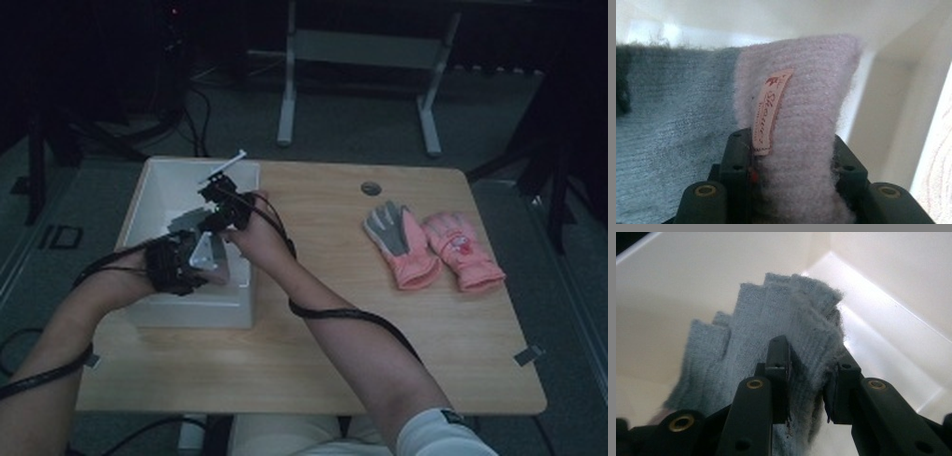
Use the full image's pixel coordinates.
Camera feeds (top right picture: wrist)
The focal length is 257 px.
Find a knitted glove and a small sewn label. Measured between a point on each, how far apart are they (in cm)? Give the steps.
Knitted glove: at (654, 154), depth ≈ 11.5 cm
Small sewn label: at (771, 112), depth ≈ 9.2 cm
Difference in the image plane ≈ 5.4 cm
Depth difference = 11.5 - 9.2 = 2.3 cm
Straight-line distance = √(difference in the image plane² + depth difference²) = √(5.4² + 2.3²) = 5.9 cm
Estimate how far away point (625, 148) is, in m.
0.12
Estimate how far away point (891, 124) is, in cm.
17.3
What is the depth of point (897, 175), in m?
0.17
